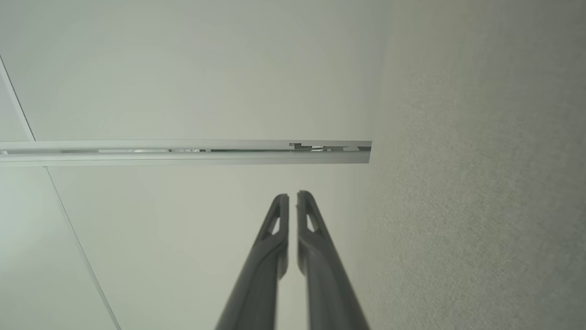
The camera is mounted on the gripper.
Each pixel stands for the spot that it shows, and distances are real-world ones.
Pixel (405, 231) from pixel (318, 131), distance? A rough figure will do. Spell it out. four hundred sixty-three millimetres
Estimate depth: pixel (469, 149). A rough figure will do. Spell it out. one hundred ninety-four millimetres
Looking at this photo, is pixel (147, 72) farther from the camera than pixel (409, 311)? yes
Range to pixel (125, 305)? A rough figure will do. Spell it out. nine hundred twenty-three millimetres
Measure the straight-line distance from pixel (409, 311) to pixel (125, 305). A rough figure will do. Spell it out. one thousand thirty-five millimetres
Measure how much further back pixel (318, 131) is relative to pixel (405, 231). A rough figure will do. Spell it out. four hundred twenty-eight millimetres
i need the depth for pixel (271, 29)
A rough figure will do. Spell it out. six hundred one millimetres
